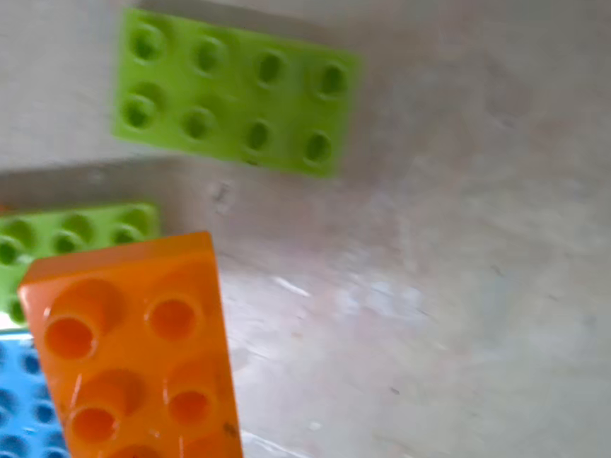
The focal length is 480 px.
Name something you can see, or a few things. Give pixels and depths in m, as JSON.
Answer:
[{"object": "blue brick", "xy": [12, 428], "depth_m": 0.133}]

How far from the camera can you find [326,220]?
153mm

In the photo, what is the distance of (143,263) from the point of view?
71 millimetres

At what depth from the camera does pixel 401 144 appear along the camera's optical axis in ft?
0.498

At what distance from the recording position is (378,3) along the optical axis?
14.1cm

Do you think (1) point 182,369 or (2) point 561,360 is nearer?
(1) point 182,369

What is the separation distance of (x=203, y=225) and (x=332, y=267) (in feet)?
0.142

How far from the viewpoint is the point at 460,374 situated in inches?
6.89

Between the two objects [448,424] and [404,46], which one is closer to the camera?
[404,46]

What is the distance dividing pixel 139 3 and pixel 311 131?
5.8 centimetres

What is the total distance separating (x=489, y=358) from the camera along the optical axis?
6.89 inches

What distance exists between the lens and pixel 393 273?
162mm

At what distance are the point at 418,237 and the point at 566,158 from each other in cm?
4.7

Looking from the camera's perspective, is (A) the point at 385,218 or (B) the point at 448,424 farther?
(B) the point at 448,424

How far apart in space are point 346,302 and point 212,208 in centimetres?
5.3

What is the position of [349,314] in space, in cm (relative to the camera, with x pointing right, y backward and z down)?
(1.3, -16.2, 2.7)

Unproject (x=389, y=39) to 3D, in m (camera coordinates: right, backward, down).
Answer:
(0.022, -0.144, -0.049)

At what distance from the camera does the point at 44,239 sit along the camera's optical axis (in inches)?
4.72
